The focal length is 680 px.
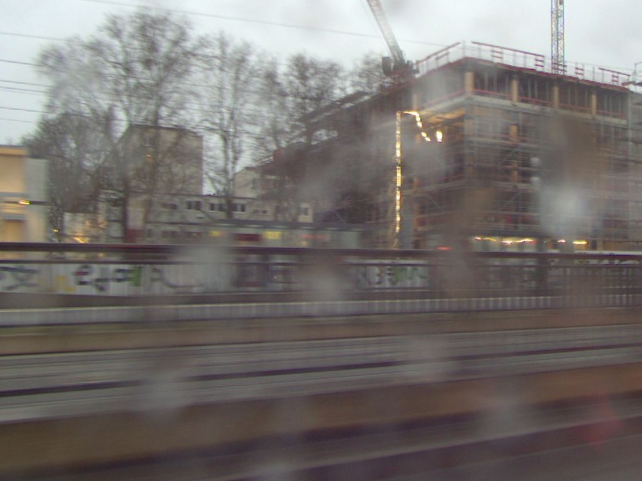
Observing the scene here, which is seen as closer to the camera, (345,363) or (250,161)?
(345,363)

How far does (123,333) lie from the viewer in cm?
987

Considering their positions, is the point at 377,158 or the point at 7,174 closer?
the point at 7,174

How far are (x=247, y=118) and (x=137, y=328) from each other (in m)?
44.3

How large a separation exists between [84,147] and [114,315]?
50072 millimetres

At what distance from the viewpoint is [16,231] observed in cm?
4310

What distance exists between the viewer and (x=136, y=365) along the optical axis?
32.9 feet

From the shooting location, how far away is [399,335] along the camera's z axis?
12.2 meters

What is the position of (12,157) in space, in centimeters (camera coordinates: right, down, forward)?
(-1932, -501, 4316)

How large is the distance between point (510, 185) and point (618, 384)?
2261 inches

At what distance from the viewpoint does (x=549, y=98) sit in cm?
1637

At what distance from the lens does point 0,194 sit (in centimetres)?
4008

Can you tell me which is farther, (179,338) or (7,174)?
(7,174)

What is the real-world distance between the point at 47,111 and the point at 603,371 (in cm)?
5486

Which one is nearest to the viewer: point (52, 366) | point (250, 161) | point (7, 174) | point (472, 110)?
point (52, 366)

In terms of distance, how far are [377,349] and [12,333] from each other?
584 centimetres

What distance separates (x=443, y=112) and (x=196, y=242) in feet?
91.5

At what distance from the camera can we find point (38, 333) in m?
9.40

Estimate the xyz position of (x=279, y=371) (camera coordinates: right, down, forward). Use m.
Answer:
(-0.68, 2.06, 11.08)

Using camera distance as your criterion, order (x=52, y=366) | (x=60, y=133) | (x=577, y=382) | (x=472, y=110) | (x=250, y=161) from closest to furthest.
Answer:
1. (x=577, y=382)
2. (x=52, y=366)
3. (x=250, y=161)
4. (x=60, y=133)
5. (x=472, y=110)

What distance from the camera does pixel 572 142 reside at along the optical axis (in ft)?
51.4

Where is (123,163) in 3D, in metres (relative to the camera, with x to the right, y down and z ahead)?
(-17.21, -6.40, 59.66)

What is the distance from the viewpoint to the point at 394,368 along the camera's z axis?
12.2 metres
